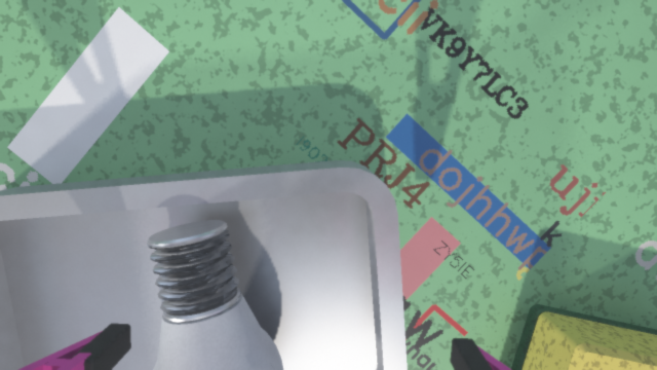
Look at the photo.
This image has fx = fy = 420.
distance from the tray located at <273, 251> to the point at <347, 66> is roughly 74 millimetres
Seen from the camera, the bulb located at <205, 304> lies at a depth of 129 millimetres.
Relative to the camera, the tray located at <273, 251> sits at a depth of 162 millimetres.
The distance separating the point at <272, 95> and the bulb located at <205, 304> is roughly 76 millimetres.
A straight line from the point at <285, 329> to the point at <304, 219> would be 45 millimetres long.
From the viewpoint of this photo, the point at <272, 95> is 156 millimetres away.
